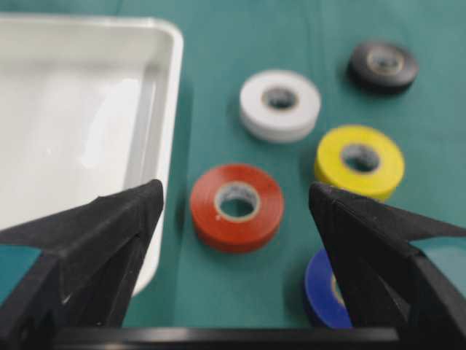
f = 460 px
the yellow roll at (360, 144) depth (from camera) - 0.41 meters.
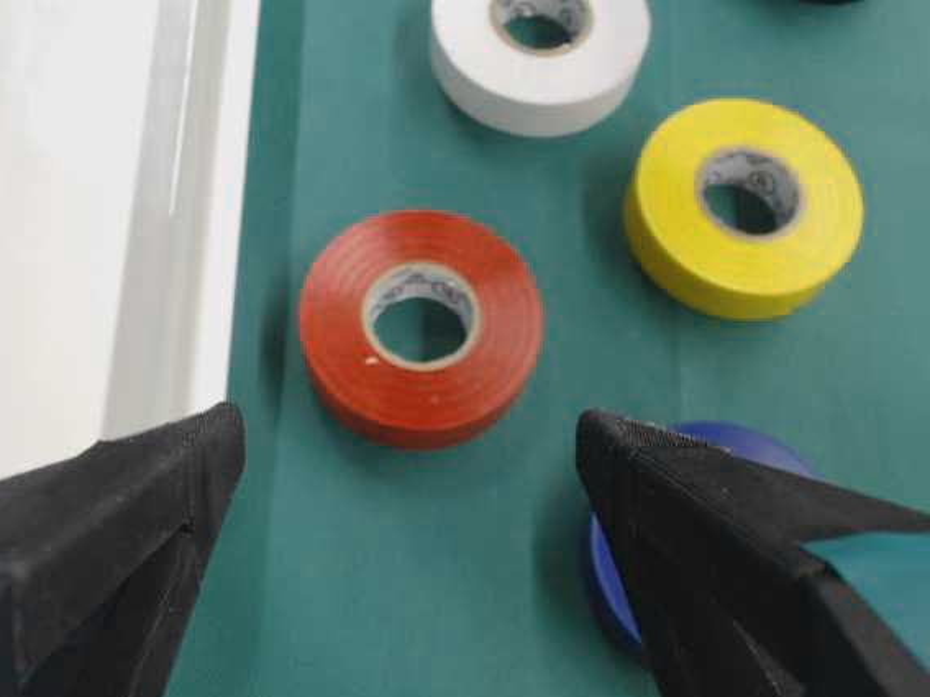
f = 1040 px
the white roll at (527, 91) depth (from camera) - 0.35 meters.
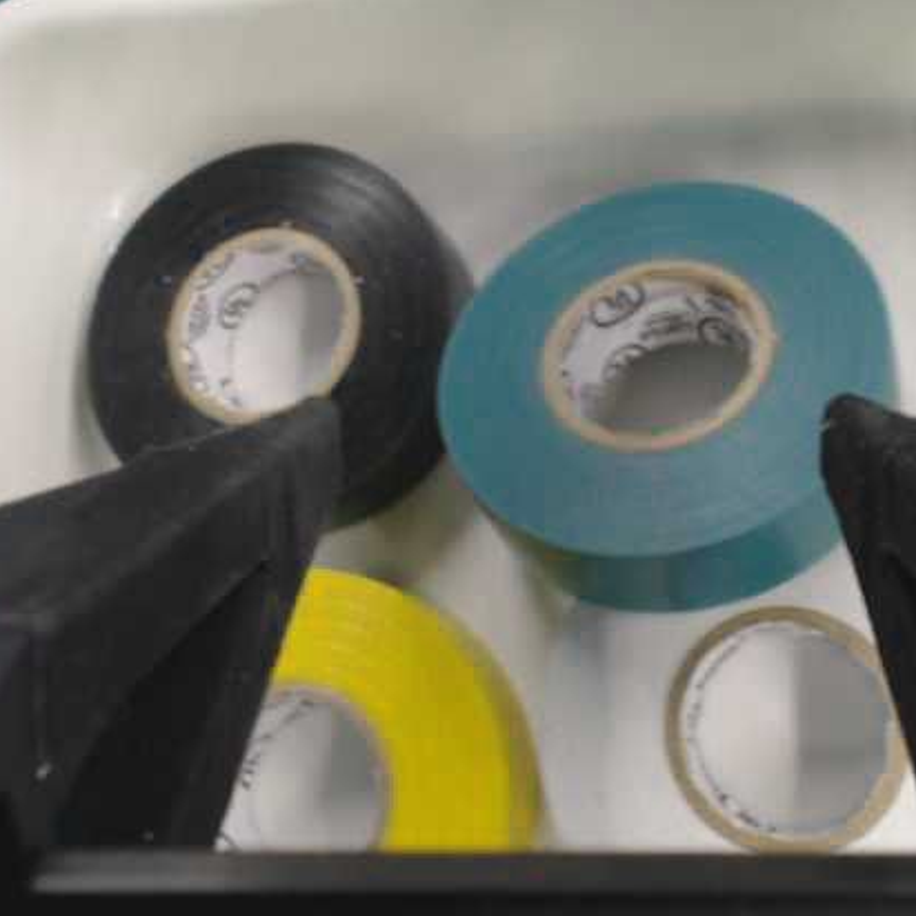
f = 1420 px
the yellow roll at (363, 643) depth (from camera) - 0.23 meters.
